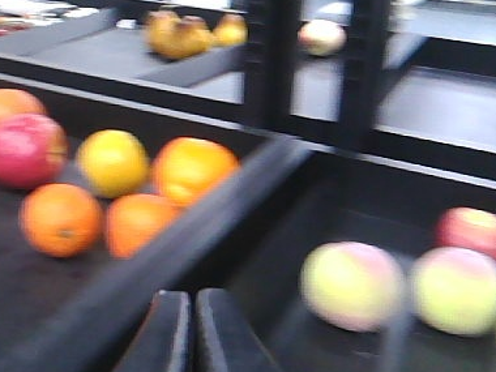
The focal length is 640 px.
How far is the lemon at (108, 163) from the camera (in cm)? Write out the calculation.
True size ≈ 7.6 cm
Edge pixels: (85, 176), (142, 147)
Apparent size = sqrt((142 - 85)^2 + (176 - 147)^2) = 64 px
Depth = focal length * true size / apparent size = 640 * 7.6 / 64 = 76.0 cm
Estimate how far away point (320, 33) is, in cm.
150.1
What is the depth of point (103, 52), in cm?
148.9
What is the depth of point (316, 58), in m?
1.529
